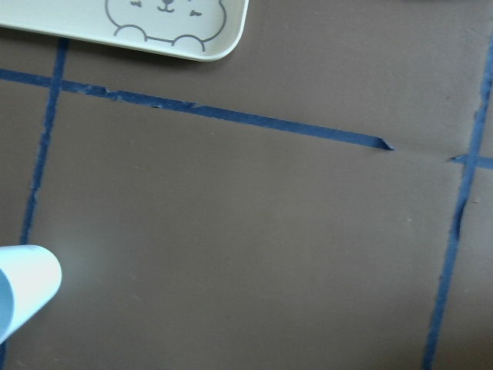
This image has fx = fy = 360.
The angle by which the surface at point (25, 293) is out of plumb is 8 degrees.
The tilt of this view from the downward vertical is 1 degree.
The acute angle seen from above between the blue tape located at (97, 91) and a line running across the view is 10 degrees.
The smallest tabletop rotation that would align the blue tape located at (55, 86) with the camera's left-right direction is 78 degrees.
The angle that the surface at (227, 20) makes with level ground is 6 degrees.
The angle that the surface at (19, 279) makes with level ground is 82 degrees.
